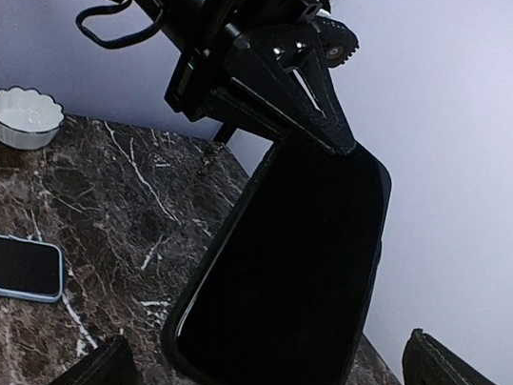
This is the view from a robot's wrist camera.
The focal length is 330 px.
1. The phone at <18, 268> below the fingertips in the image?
no
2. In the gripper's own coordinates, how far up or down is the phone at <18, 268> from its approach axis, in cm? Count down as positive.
10.8
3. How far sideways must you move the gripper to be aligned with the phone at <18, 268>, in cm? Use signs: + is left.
27.6
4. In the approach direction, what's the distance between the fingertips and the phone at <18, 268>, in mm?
152
